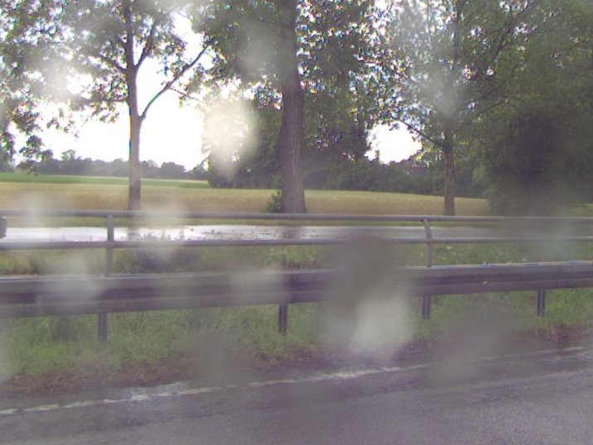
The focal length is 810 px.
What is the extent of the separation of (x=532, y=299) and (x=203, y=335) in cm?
511

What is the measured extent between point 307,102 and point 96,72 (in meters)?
8.75

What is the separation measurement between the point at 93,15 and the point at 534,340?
1531 centimetres

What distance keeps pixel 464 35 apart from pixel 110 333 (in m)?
28.0

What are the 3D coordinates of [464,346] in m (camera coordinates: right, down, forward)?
(1.73, 1.23, 8.63)

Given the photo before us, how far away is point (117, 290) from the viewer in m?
7.13

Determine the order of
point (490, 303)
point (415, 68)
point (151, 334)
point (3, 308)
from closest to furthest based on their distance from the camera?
1. point (3, 308)
2. point (151, 334)
3. point (490, 303)
4. point (415, 68)

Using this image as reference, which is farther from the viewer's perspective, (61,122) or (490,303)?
(61,122)

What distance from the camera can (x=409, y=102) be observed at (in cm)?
3180

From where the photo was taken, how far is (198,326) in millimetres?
8019

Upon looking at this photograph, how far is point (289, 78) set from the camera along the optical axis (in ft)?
94.1

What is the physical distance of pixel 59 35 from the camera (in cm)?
2256

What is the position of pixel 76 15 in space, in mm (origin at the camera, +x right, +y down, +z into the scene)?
(-6080, -5497, 21976)

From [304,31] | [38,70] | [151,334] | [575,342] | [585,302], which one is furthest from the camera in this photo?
[304,31]

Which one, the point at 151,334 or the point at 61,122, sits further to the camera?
the point at 61,122

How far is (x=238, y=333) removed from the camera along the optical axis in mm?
7733

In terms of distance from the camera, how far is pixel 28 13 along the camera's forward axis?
21787mm

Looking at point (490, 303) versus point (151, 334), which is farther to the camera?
point (490, 303)

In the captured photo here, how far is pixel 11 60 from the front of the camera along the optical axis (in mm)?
21175

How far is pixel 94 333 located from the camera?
7.46 metres

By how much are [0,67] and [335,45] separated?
1149 cm

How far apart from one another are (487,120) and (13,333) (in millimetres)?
34179

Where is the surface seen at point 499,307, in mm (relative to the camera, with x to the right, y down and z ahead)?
(2500, 1006, 10292)
